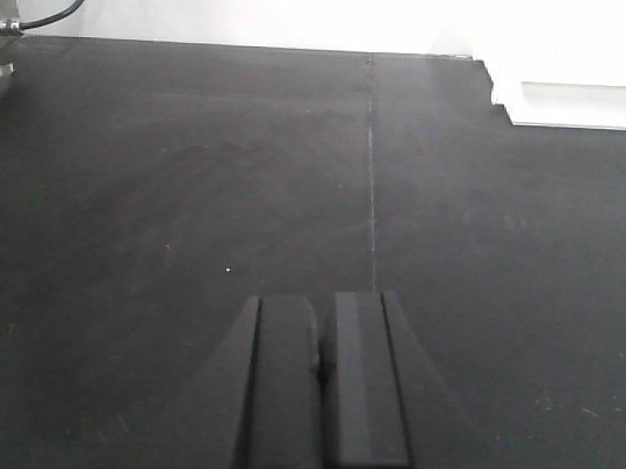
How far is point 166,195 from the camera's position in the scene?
1.429ft

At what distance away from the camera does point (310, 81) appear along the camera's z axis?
2.070ft

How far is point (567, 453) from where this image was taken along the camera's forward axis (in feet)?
0.885

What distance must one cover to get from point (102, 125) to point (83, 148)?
44 mm

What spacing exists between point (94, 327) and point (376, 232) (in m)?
0.192

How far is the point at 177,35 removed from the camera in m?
0.727

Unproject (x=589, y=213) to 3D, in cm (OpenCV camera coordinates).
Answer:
(20.9, -1.6, 43.0)

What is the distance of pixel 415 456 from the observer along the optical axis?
0.234 ft

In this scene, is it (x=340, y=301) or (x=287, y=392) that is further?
(x=340, y=301)

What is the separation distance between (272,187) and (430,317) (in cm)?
17.3

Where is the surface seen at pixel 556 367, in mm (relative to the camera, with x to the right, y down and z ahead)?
(130, 71, 310)

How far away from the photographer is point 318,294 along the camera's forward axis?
1.158ft

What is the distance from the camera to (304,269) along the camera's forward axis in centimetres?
37.0

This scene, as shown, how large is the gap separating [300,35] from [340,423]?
0.694 m

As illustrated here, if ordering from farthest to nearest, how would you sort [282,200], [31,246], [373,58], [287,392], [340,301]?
1. [373,58]
2. [282,200]
3. [31,246]
4. [340,301]
5. [287,392]

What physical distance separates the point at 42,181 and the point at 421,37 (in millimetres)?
478

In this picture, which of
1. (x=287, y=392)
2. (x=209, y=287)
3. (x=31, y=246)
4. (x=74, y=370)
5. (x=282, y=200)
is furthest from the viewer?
(x=282, y=200)

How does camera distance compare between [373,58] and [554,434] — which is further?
[373,58]

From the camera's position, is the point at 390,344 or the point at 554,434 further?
the point at 554,434

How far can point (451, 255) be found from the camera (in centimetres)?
38.5

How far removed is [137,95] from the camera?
58.6cm

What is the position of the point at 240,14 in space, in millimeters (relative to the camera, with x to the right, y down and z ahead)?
(-91, -279, 706)

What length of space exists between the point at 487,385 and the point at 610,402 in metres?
0.061
